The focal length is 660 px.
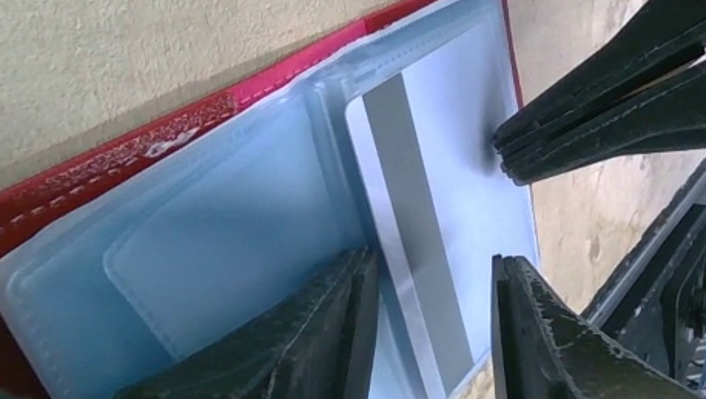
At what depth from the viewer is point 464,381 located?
7.03 inches

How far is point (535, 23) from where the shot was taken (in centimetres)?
21.9

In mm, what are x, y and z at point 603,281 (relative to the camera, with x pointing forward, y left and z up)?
(308, -121, -40)

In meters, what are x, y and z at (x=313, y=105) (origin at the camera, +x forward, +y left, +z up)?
(0.132, 0.007, 0.019)

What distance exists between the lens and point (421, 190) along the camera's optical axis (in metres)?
0.152

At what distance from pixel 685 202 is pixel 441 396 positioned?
1.056 feet

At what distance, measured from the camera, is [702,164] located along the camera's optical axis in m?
0.457

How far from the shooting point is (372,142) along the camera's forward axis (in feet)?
0.456

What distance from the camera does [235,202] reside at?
0.122 meters

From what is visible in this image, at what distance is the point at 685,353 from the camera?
40.4 cm

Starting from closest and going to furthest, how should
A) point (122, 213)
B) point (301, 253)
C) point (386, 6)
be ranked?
point (122, 213)
point (301, 253)
point (386, 6)

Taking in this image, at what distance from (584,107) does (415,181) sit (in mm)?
42

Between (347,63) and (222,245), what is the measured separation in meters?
0.046

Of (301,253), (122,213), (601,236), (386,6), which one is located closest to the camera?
(122,213)

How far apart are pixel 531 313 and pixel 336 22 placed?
0.257 ft

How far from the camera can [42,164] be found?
104 millimetres

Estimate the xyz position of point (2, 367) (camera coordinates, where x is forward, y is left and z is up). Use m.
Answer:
(0.101, 0.047, -0.023)

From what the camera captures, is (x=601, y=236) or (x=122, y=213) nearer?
(x=122, y=213)

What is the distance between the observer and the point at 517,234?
0.613 feet

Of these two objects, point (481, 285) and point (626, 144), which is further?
point (481, 285)

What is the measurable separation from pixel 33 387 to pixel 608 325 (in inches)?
10.98

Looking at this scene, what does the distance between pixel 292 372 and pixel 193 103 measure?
54 millimetres

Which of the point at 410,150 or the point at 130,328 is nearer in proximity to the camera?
the point at 130,328
